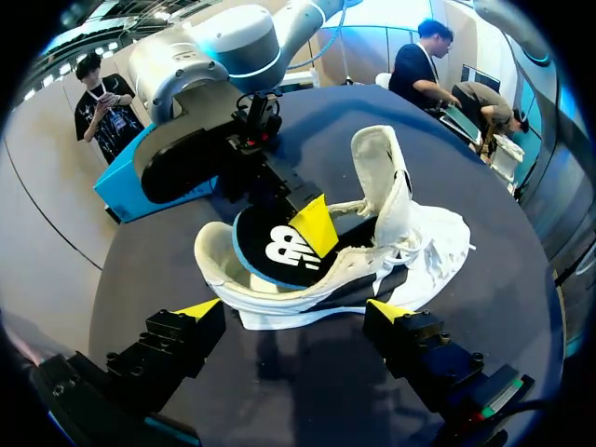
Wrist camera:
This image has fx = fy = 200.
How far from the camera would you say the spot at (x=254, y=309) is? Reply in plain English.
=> Its depth is about 14.5 centimetres.
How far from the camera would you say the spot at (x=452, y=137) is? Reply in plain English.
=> The spot at (x=452, y=137) sits about 37.1 centimetres away.
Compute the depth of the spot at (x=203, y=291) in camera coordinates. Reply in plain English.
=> Estimated at 23.5 centimetres.
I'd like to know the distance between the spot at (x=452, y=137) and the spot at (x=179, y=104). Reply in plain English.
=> About 60.3 centimetres.
